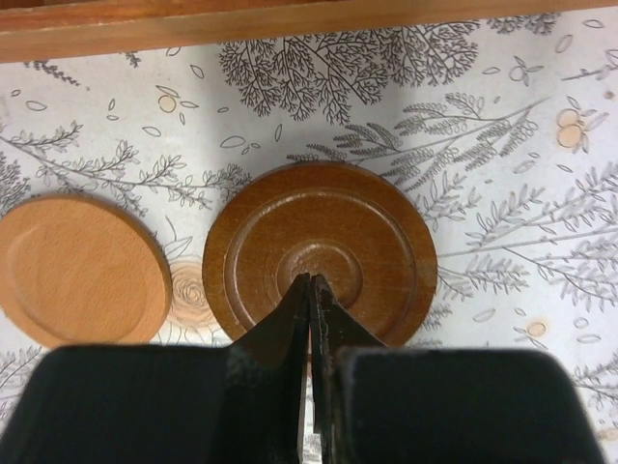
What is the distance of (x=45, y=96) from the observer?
0.534 feet

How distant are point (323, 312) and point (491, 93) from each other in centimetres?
12.2

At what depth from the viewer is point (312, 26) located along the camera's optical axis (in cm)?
13.7

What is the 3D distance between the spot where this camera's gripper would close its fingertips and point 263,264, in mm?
36

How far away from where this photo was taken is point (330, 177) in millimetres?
160

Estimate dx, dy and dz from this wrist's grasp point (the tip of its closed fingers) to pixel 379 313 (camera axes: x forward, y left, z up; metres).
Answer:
(0.034, -0.033, -0.019)

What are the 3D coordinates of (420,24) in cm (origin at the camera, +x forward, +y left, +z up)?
(14.8, -4.3, 8.4)

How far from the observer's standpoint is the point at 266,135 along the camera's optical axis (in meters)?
0.166

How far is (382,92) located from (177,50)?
87 millimetres

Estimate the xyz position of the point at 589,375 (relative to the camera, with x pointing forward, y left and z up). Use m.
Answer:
(0.203, -0.151, -0.076)

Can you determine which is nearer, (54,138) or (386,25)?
(386,25)

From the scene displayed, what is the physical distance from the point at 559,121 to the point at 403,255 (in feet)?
0.288

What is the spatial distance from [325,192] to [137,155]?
0.087m

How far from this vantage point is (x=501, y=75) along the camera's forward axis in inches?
6.11

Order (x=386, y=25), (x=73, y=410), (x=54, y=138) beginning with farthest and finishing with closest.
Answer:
(x=54, y=138) → (x=386, y=25) → (x=73, y=410)

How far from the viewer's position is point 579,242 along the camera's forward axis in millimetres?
178

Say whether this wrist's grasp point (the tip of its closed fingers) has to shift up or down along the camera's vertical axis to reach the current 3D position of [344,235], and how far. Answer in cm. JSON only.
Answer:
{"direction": "up", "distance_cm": 1.9}

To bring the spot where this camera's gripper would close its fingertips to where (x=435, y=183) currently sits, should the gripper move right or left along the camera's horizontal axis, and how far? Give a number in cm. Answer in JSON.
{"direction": "right", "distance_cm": 5.7}

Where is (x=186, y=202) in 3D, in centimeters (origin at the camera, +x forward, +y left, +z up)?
(17.7, 5.9, 1.6)

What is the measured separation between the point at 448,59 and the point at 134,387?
0.165 meters

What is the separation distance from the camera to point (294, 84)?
15.9 cm

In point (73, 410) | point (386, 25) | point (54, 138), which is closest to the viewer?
point (73, 410)

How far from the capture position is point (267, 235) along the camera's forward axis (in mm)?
172

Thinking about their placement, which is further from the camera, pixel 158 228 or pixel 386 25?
pixel 158 228

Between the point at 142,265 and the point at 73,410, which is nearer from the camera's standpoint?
the point at 73,410

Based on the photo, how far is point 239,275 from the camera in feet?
0.583

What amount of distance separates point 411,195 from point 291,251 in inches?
2.40
